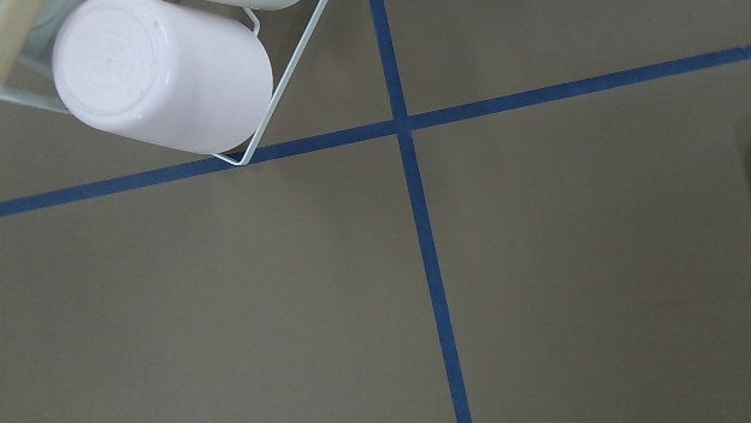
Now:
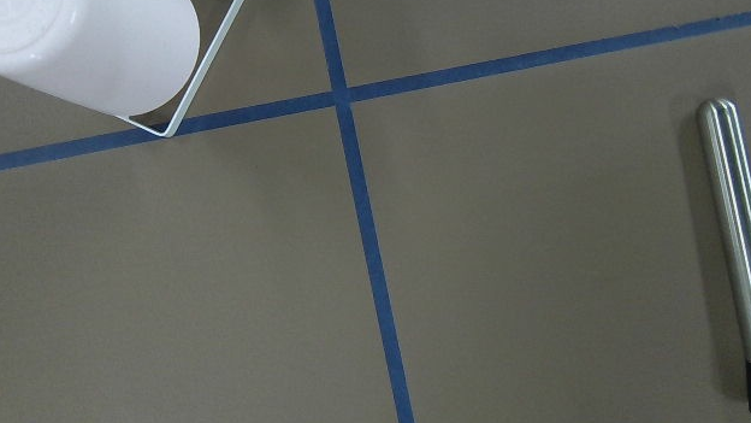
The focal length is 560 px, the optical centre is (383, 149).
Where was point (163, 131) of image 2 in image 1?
[239, 161]
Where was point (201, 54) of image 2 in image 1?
[273, 93]
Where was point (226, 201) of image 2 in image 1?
[297, 225]
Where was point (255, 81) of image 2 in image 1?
[322, 111]
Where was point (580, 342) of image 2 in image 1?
[643, 366]
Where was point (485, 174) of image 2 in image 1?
[545, 198]
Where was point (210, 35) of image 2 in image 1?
[279, 73]
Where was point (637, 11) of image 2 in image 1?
[700, 33]
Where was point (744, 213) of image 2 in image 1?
out of view
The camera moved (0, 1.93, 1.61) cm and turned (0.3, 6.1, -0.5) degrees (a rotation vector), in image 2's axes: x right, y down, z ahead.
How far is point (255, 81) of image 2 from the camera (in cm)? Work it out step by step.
In image 1: (322, 111)
Lens distortion: small
Without the rotation = (322, 111) rotated by (-0.3, -6.1, 0.5) degrees = (261, 113)
Parallax in y = 113 − 81 = 32 px
Pixels from centre = 113 − 149 = -36 px
Depth = (focal length × move down − pixels from centre × move ahead) ÷ parallax = (560 × 1.93 − (-36) × 1.61) ÷ 32 = (1080.8 − (-57.96)) ÷ 32 = 1138.76 ÷ 32 = 35.6 cm
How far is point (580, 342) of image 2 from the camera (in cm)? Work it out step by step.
In image 1: (643, 366)
Lens distortion: small
Without the rotation = (643, 366) rotated by (-0.3, -6.1, 0.5) degrees = (572, 362)
Parallax in y = 362 − 342 = 20 px
Pixels from centre = 362 − 149 = 213 px
Depth = (focal length × move down − pixels from centre × move ahead) ÷ parallax = (560 × 1.93 − 213 × 1.61) ÷ 20 = (1080.8 − 342.93) ÷ 20 = 737.87 ÷ 20 = 36.9 cm
